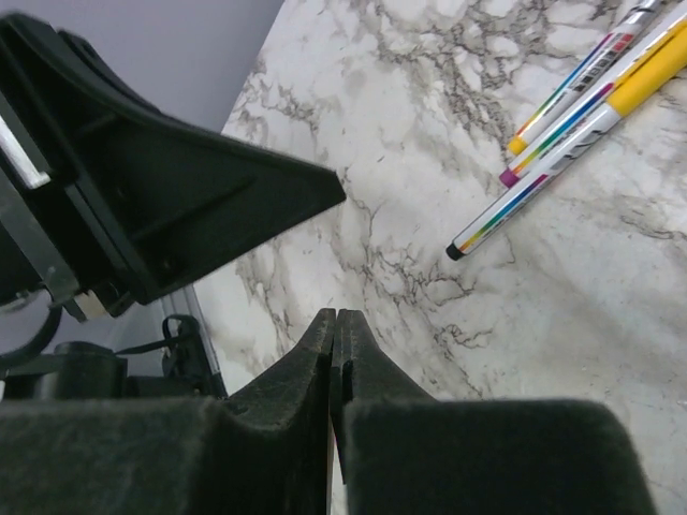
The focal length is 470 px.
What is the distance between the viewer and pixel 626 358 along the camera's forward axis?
0.574ft

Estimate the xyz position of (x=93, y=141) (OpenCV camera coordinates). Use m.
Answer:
(-0.085, -0.040, 0.161)

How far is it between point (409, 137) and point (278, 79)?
0.214 metres

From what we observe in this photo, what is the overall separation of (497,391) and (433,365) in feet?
0.132

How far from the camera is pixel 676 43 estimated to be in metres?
0.175

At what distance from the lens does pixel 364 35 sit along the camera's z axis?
0.359 meters

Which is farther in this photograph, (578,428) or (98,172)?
(98,172)

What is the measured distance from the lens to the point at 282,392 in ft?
0.268

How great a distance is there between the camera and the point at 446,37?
288mm

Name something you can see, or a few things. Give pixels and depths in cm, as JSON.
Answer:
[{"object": "pens", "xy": [563, 141], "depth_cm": 20.4}]

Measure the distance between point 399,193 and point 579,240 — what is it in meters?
0.120

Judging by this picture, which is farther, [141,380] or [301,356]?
[141,380]

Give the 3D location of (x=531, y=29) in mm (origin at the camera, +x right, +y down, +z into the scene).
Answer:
(99, -120, 240)

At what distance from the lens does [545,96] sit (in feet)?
0.743

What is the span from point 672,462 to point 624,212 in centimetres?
9.6

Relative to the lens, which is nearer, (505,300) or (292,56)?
(505,300)

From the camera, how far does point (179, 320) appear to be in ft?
1.610

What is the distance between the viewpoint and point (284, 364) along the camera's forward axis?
9.7cm
